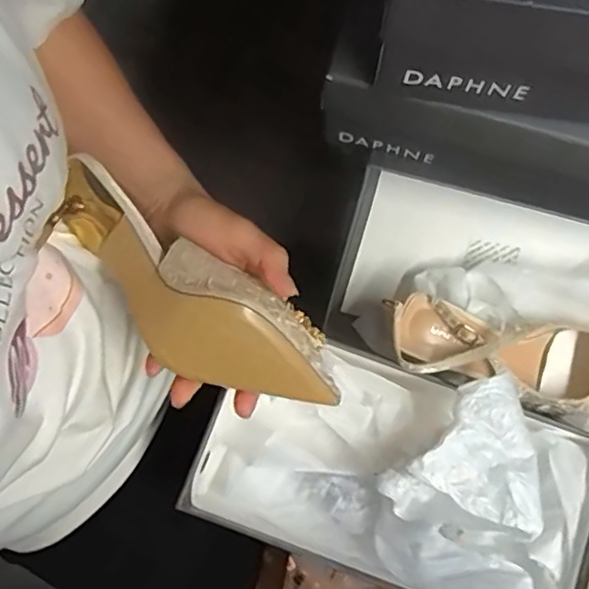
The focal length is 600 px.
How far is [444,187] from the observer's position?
0.468 metres

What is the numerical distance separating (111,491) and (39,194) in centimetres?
28.7

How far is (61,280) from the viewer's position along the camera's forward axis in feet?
1.223

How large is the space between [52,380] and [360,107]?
26.7 centimetres

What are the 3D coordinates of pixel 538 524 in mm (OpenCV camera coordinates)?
(168, 157, 406)

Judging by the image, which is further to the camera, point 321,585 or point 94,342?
point 321,585

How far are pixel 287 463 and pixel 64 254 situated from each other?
22.1 cm

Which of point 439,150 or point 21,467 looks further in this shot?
point 439,150

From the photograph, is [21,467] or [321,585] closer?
[21,467]

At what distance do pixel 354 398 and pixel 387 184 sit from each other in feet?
0.549

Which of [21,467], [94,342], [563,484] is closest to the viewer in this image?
[21,467]

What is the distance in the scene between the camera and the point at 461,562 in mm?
441

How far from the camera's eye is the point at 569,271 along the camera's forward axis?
1.512 ft

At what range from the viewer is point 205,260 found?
0.377 meters

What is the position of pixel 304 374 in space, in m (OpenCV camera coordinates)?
(0.006, 0.050, 0.380)

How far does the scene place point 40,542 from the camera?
0.469 m

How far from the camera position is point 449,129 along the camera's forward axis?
41.4 centimetres

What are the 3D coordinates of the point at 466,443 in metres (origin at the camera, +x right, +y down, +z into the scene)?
(0.122, 0.105, 0.423)

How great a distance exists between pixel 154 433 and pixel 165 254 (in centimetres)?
21.3

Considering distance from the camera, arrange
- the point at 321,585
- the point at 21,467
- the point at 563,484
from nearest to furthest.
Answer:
1. the point at 21,467
2. the point at 563,484
3. the point at 321,585

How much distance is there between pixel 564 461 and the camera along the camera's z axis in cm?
44.6

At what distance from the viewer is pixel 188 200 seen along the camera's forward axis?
0.397 metres

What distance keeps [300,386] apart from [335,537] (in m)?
0.170
